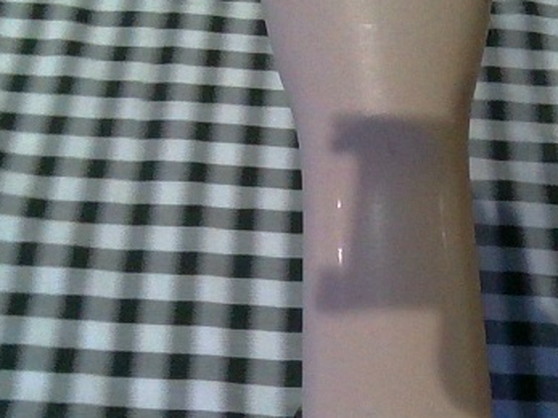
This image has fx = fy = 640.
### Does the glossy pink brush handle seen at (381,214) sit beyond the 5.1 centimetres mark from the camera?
yes

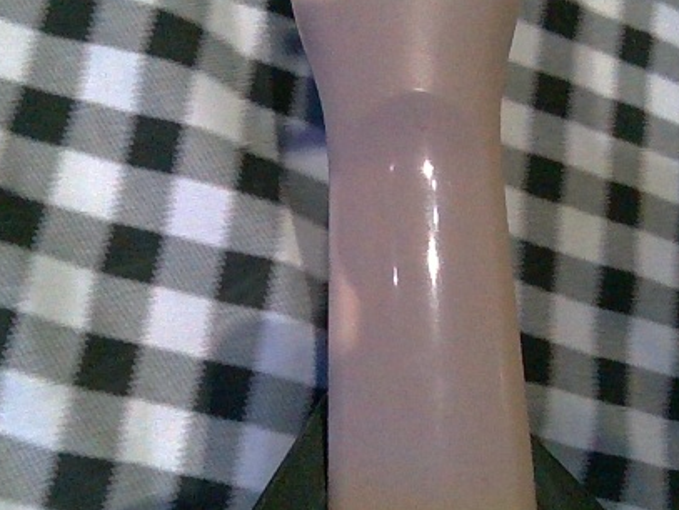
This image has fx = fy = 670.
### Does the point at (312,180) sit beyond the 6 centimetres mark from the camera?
yes

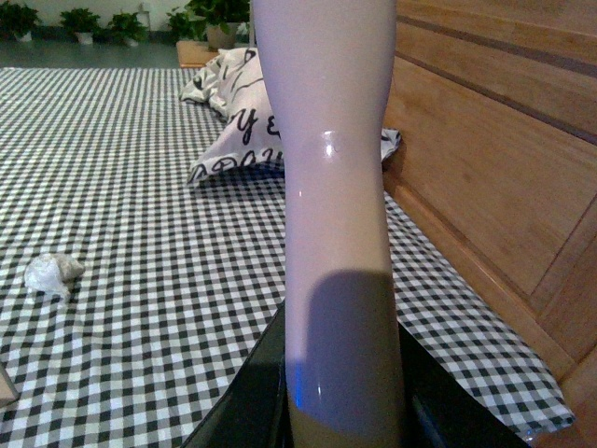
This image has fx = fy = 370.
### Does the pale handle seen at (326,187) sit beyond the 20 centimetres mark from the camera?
no

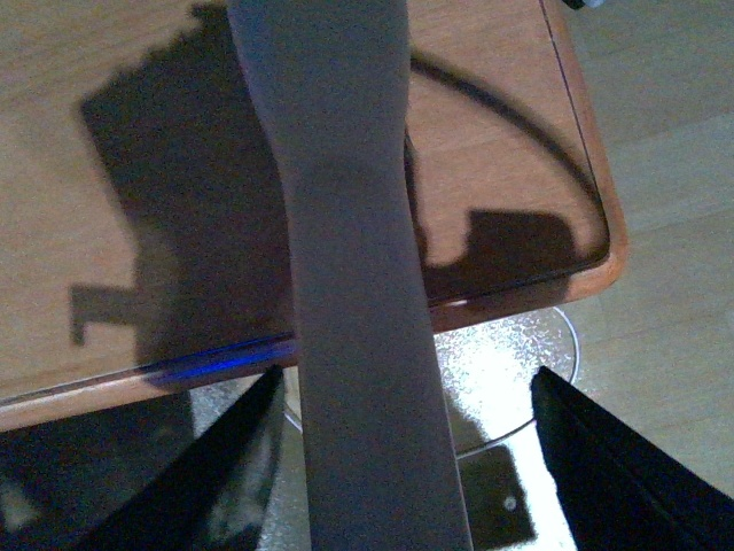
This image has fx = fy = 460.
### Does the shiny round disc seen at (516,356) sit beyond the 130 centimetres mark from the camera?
no

